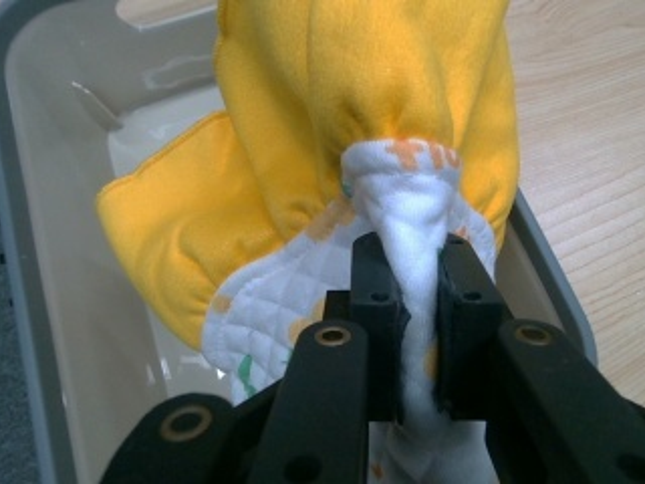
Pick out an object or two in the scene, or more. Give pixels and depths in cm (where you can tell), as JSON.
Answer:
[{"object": "grey plastic bin", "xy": [27, 202], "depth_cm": 19.3}, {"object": "yellow quilted cloth", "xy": [369, 111]}]

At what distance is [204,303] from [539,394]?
124 mm

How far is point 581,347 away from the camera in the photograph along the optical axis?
150 millimetres

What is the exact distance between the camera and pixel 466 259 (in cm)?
8.6

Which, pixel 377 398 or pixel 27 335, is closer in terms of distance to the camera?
pixel 377 398

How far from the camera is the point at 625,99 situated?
27.6cm

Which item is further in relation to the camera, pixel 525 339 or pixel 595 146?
pixel 595 146

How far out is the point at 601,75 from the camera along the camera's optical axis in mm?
282

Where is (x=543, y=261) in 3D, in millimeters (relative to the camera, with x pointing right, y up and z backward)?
(85, -7, -161)

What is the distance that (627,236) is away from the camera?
24.8cm

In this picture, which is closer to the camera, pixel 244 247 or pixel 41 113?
pixel 244 247

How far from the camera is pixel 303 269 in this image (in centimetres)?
12.3

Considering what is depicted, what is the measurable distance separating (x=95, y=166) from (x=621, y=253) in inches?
12.32

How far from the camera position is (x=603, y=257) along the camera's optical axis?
24.6cm

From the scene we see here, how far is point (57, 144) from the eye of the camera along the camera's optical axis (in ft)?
0.758

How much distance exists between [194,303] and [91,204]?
121mm

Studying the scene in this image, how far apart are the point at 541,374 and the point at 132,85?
284mm

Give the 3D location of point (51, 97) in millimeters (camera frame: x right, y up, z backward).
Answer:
(-139, 75, -239)
